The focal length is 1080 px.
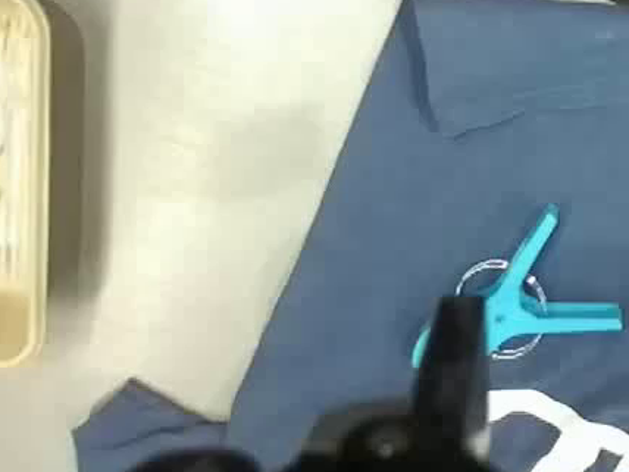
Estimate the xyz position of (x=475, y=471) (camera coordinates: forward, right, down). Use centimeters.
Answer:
(11.1, 1.6, 2.4)

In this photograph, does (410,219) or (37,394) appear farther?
(37,394)

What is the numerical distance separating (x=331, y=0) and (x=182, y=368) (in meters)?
0.250

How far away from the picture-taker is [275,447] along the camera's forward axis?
697 millimetres

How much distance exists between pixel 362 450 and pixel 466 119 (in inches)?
18.56

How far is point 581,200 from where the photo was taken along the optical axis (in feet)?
1.932

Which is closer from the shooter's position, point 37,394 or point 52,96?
point 52,96

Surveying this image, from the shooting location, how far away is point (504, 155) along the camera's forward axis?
59.0 cm

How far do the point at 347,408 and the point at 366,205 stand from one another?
13.2 cm

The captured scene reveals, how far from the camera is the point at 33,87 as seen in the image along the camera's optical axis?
23.41 inches

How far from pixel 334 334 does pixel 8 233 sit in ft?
0.640

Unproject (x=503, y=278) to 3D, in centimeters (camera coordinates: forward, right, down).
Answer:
(60.6, 10.6, 2.5)

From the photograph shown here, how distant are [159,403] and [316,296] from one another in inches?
5.10

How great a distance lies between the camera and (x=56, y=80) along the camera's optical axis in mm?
645

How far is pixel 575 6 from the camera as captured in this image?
1.794 feet

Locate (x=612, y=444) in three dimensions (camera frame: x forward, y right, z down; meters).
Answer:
(0.637, 0.178, 0.127)

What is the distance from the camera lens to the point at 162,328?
2.276 feet

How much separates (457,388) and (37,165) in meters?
0.513

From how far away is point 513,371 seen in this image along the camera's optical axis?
63.5 cm

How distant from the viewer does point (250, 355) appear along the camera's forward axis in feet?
2.248
